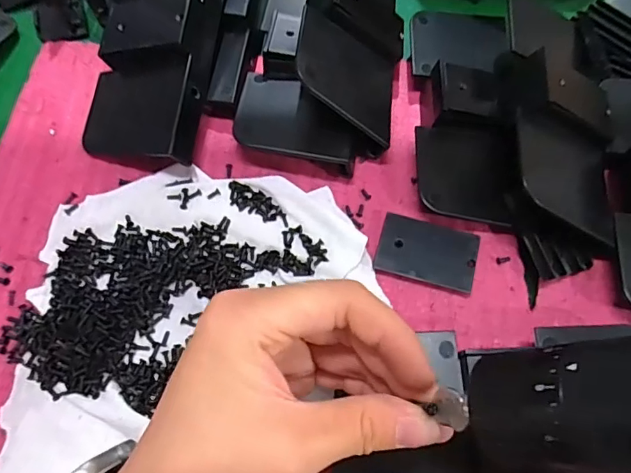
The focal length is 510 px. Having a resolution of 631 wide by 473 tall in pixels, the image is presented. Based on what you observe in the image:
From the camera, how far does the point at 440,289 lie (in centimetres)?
28.1

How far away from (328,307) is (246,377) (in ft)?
0.119

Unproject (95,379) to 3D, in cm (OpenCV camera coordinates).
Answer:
(-10.8, 7.1, 25.6)

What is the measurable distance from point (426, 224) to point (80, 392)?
201 millimetres

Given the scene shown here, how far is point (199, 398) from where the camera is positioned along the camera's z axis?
173 millimetres

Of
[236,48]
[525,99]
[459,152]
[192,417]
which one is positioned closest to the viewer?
[192,417]

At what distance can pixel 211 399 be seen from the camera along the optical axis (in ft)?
0.564

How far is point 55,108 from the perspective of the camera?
332 millimetres

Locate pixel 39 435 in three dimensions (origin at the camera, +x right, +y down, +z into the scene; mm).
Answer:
(-132, 96, 250)

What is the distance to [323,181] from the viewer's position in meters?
0.310

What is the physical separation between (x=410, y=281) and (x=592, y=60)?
0.620 feet

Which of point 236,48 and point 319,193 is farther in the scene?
point 236,48

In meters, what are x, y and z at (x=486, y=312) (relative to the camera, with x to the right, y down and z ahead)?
(0.094, 0.042, 0.275)

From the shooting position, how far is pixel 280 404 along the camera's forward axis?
174mm

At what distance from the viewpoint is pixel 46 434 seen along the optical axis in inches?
9.86

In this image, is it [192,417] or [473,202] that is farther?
[473,202]

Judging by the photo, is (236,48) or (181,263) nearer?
(181,263)

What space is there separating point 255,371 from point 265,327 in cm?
1.5

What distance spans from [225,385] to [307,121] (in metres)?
0.185

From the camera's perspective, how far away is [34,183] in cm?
30.8

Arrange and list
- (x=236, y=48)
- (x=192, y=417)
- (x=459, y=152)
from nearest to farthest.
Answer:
(x=192, y=417) < (x=459, y=152) < (x=236, y=48)

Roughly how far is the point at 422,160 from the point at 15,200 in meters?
0.239

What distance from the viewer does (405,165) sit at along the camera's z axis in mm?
314
